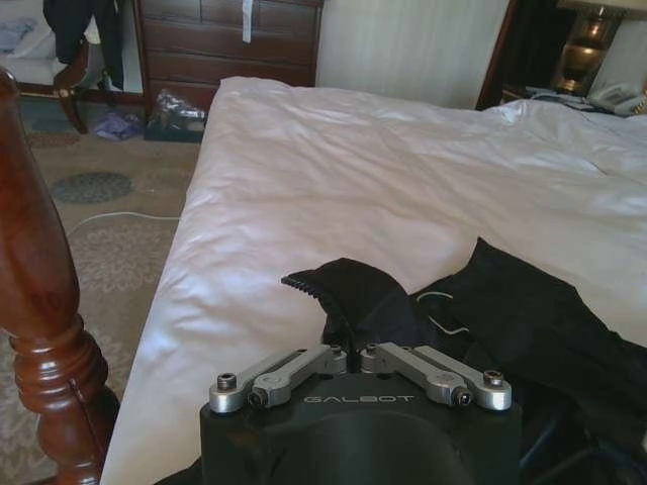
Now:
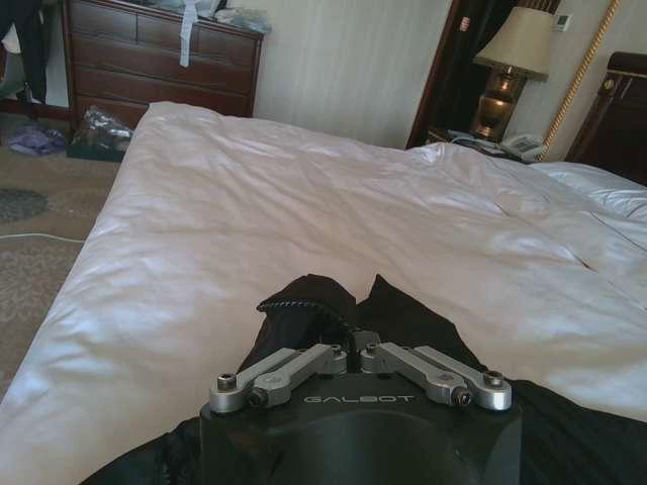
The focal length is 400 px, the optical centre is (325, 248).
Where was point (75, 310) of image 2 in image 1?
[187, 275]
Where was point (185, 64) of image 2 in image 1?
[247, 39]
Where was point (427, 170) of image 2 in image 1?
[508, 130]
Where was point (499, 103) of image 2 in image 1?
[588, 51]
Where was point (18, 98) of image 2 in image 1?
[99, 87]
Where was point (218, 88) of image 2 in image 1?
[281, 61]
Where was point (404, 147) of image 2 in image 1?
[475, 108]
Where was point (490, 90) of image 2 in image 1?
[576, 37]
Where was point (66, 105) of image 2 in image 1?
[140, 91]
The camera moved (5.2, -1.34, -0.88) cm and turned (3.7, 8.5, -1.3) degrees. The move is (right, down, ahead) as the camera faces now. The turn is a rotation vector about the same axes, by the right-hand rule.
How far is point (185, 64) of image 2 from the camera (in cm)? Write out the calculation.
In image 1: (247, 39)
Lens distortion: small
With the camera's turn undone = (247, 39) rotated by (-3.7, -8.5, 1.3) degrees = (191, 61)
Parallax in x = 191 - 185 = 6 px, too small to triangulate
Depth by eye: about 258.1 cm
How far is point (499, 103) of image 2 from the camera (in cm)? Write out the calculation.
In image 1: (588, 51)
Lens distortion: small
With the camera's turn undone = (588, 51) rotated by (-3.7, -8.5, 1.3) degrees = (508, 101)
Parallax in x = 508 - 499 = 9 px, too small to triangulate
Depth by eye: about 241.6 cm
